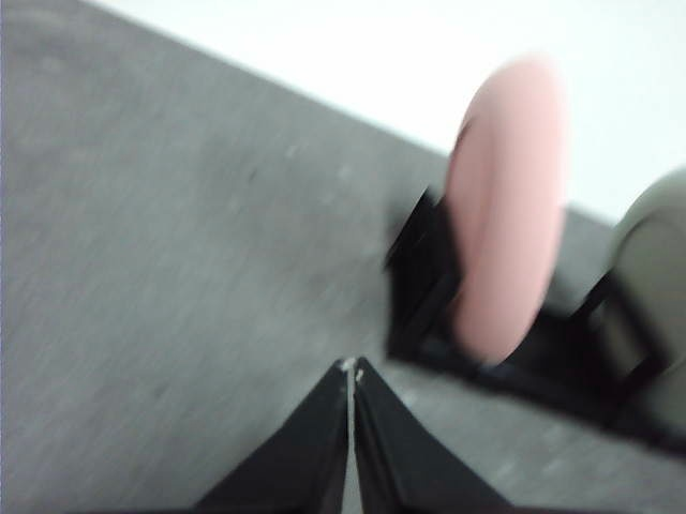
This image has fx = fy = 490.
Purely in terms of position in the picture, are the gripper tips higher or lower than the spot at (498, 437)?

higher

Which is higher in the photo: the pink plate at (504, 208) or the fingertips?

the pink plate at (504, 208)

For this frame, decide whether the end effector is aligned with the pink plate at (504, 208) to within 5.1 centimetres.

no

